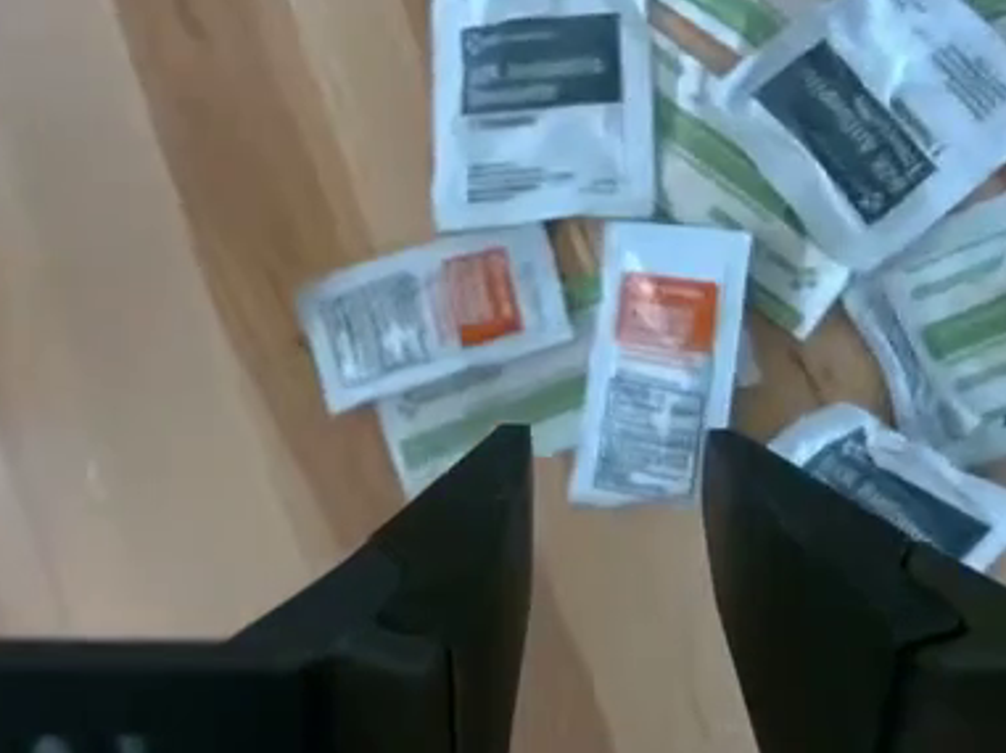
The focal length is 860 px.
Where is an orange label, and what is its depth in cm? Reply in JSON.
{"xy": [479, 284], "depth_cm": 19.4}
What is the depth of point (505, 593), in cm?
7.6
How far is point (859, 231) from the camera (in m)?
0.173
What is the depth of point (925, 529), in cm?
17.1
